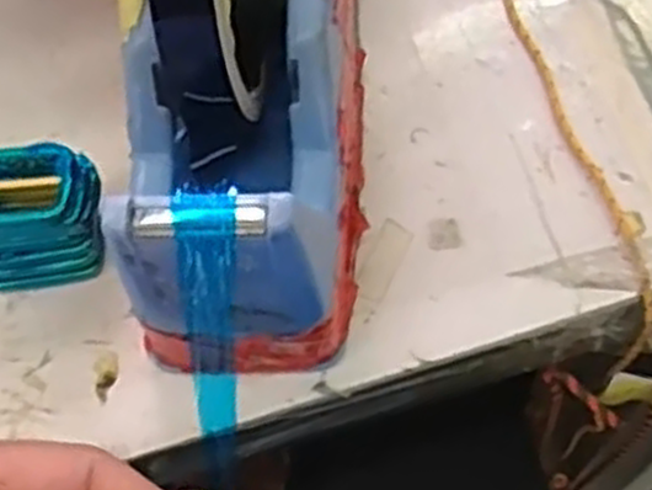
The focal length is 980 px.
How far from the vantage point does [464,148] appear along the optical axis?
0.391 metres

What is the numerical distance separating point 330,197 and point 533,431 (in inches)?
9.52

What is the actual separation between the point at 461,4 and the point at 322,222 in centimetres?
14.3

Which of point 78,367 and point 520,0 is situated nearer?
point 78,367

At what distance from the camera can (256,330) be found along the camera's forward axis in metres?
0.331

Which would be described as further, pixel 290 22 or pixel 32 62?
pixel 32 62

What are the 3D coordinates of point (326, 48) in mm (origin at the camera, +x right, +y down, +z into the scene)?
(0, -66, 333)

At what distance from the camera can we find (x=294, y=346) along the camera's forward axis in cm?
33.9

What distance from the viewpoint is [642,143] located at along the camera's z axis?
1.251 feet

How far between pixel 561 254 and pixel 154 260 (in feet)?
0.511

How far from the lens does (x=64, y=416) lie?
36.2 cm

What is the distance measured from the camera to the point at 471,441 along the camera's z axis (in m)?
0.522

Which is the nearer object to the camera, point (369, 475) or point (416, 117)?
point (416, 117)

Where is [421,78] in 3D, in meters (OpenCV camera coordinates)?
(0.040, -0.069, 0.406)

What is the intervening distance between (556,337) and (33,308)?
199 mm

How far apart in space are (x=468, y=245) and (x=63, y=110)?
0.178m

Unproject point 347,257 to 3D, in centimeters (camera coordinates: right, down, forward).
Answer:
(0.8, 0.5, 36.3)

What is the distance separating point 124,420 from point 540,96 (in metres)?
0.205

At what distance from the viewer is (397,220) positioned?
381 millimetres

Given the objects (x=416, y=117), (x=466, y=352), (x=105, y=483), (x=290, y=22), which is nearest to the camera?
(x=105, y=483)

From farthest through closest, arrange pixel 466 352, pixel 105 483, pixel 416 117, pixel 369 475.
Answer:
1. pixel 369 475
2. pixel 416 117
3. pixel 466 352
4. pixel 105 483

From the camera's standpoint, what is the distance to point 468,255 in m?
0.372

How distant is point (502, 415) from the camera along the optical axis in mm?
522
